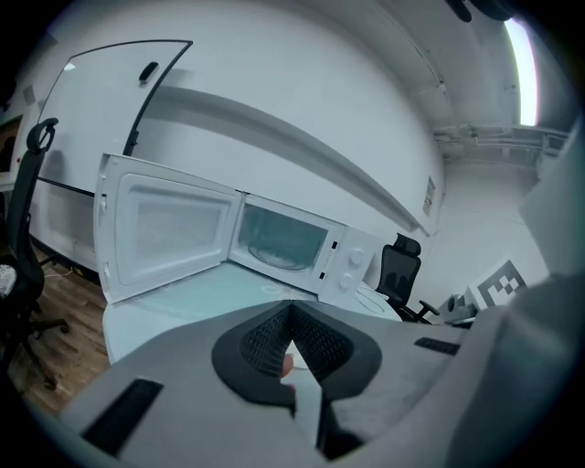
> What's the distance to pixel (307, 105) from the camera position? (Unit: millimeters) A rough figure will do. Number only.
677
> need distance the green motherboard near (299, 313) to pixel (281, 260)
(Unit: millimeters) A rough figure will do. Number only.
not in frame
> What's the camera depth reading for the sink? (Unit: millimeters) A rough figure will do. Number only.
sink not found
> Guess how far pixel (324, 276) is from the lens. (Unit: millimeters) A rough figure will do. Number only.
405
> Tell me the distance from the viewpoint to the white microwave near (283, 242). (Unit: millimeters) A rough figure will do. Number only.
671
> At which pixel can you see the microwave door, and how far away, in millimeters?
(164, 228), 216 millimeters
